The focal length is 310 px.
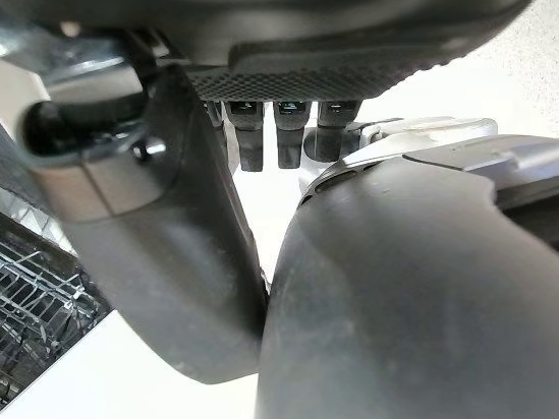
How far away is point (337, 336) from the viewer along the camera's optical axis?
0.052 m

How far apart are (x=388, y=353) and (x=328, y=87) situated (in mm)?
58

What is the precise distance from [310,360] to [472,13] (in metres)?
0.061

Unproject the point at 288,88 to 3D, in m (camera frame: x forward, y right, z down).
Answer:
(0.075, 0.002, -0.029)

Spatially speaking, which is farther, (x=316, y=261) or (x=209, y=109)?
(x=209, y=109)

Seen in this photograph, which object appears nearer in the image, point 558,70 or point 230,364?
point 230,364

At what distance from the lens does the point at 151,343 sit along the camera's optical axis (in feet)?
0.229

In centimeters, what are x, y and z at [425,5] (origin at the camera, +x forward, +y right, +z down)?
(4.7, 2.1, -3.0)

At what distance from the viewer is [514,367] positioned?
0.129 ft

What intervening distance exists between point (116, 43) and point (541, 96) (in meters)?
0.810

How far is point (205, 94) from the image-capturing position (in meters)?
0.075

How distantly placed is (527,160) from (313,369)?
7.9 cm

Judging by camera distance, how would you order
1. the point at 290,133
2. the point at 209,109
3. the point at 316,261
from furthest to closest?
1. the point at 290,133
2. the point at 209,109
3. the point at 316,261

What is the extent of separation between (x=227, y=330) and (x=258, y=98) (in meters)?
0.059

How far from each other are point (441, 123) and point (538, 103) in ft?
1.920

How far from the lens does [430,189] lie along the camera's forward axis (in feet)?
0.245

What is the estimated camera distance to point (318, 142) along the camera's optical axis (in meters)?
0.165

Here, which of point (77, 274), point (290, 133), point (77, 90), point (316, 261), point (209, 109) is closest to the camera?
point (77, 90)

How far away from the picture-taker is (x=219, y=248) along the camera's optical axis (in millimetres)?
60

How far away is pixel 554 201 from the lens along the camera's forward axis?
66 millimetres

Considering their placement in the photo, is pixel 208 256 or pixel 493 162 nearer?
pixel 208 256

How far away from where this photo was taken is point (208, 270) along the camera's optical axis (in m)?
0.060

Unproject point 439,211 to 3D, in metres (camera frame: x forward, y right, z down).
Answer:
(0.065, 0.033, 0.000)
